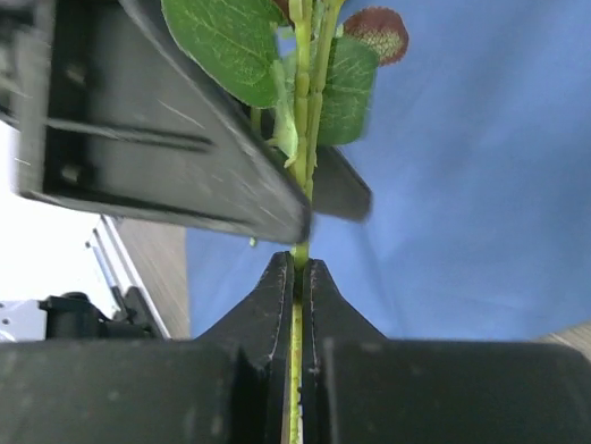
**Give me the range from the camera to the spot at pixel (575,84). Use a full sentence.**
The spot at pixel (575,84) lies at roughly 307 millimeters from the camera.

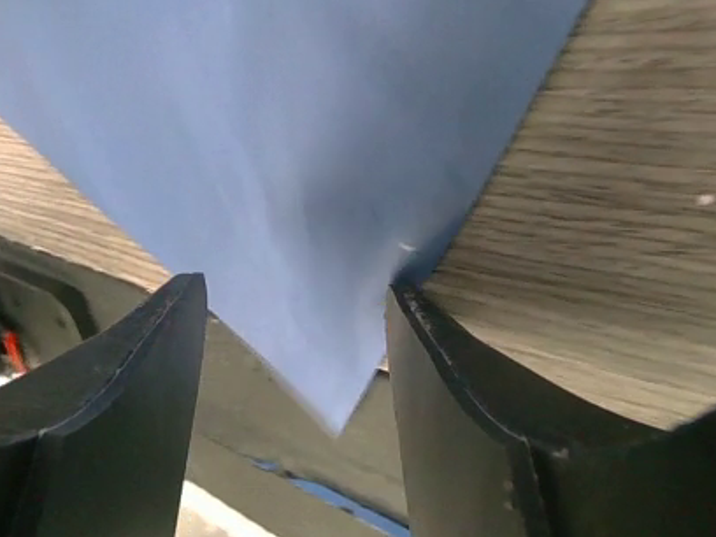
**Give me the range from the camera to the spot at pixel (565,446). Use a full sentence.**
The spot at pixel (565,446) lies at roughly 64 millimeters from the camera.

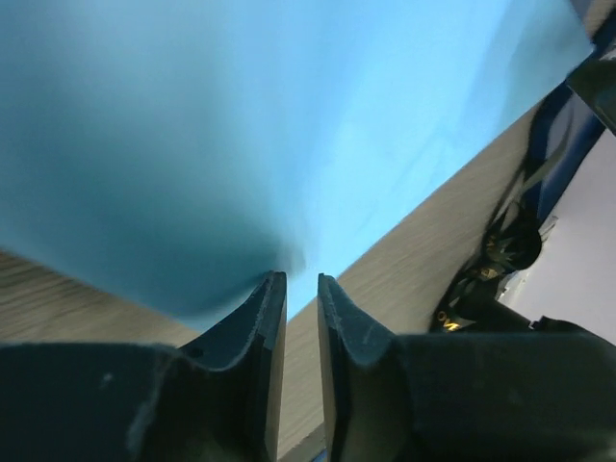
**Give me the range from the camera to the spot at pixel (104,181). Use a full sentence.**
The spot at pixel (104,181) lies at roughly 94 millimeters from the camera.

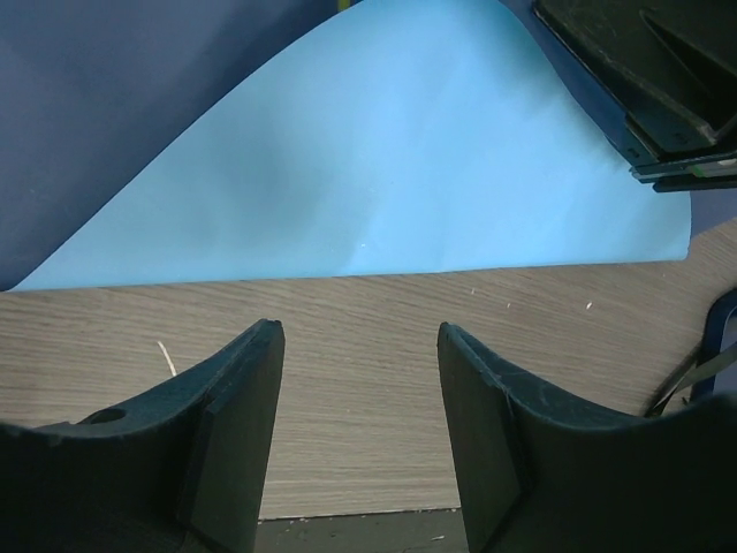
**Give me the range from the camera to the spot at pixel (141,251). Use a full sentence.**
The spot at pixel (141,251) lies at roughly 182 millimeters from the camera.

